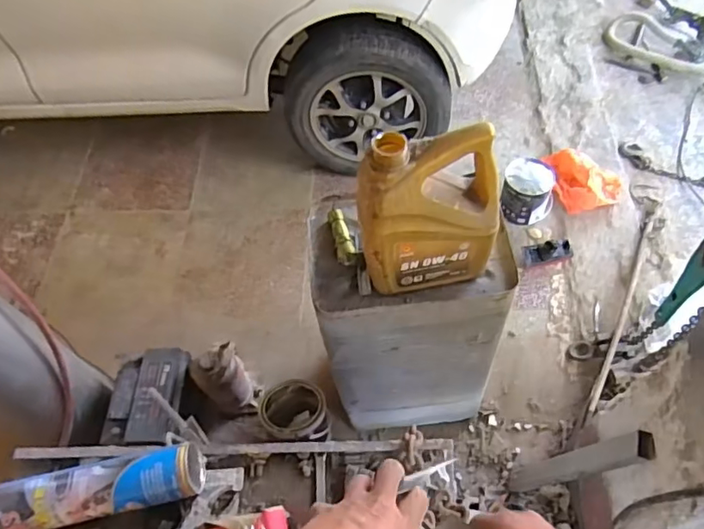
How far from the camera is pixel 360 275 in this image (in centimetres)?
96.7

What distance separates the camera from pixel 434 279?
91.7cm

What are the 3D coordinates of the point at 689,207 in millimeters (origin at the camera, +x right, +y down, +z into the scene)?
(1120, -189, 1761)

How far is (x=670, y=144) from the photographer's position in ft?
6.264

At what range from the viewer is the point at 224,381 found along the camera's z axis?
1314 mm

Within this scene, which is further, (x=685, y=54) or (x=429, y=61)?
(x=685, y=54)

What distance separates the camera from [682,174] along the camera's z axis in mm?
1842

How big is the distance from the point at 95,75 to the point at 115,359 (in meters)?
0.827

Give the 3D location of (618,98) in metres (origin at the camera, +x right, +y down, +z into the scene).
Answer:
(1.022, -0.634, 2.087)

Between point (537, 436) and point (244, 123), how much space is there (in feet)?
4.701

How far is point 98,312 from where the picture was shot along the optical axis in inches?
67.99

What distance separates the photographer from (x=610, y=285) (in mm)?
1592

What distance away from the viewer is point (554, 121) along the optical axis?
6.624 ft

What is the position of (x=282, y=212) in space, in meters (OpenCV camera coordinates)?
(-0.223, -0.166, 1.871)

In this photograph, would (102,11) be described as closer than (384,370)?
No

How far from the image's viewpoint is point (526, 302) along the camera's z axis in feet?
5.271

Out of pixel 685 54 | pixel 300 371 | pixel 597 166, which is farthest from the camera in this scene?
pixel 685 54

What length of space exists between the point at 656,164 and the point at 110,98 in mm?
1804

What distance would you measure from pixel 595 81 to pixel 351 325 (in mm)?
1735

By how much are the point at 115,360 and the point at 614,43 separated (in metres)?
2.181

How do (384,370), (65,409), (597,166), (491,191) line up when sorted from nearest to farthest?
(491,191)
(384,370)
(65,409)
(597,166)

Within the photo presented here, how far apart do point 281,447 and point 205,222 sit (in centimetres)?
126.9

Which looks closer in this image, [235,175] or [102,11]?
[102,11]
